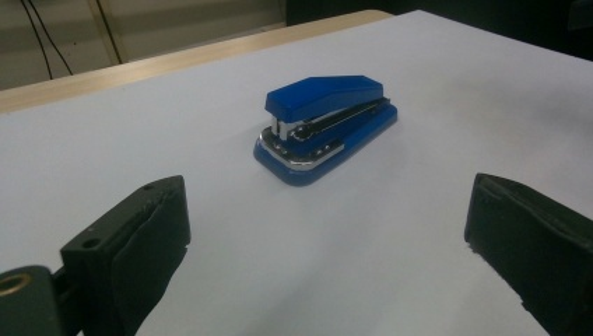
depth order the stapler at (325,126) vs the point at (101,63) - farther ... The point at (101,63).
depth order the point at (150,167) vs the point at (175,111) - farther ... The point at (175,111).
depth order the point at (272,135) vs the point at (70,237) - farther ... The point at (272,135).
depth order the point at (207,105) vs the point at (527,220) - farther ... The point at (207,105).
spatial distance the point at (272,135) to the point at (70,237) ... 14.0 centimeters.
the point at (101,63) → the stapler at (325,126) length ... 135.6 centimeters.
